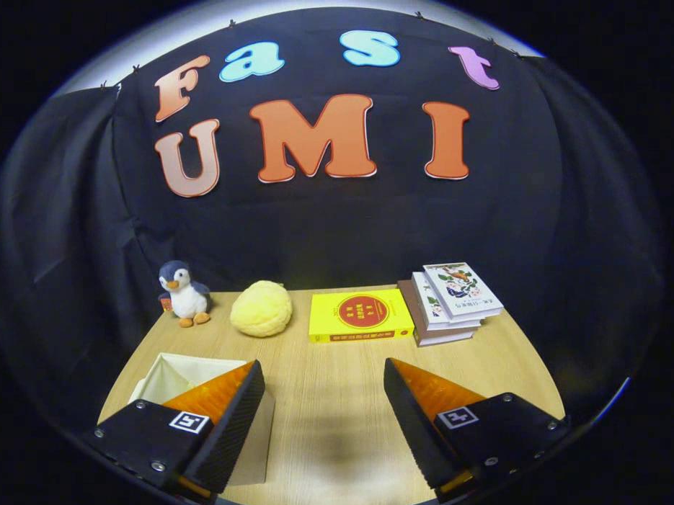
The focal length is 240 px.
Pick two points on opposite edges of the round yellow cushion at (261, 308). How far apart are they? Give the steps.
True size ≈ 15.2 cm
Opposite edges: (235, 301), (290, 316)
Size in pixels = √((290 − 235)² + (316 − 301)²) = 57 px
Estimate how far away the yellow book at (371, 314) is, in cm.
66.1
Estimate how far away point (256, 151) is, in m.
0.667
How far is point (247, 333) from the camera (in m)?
0.594
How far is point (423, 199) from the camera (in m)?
0.691
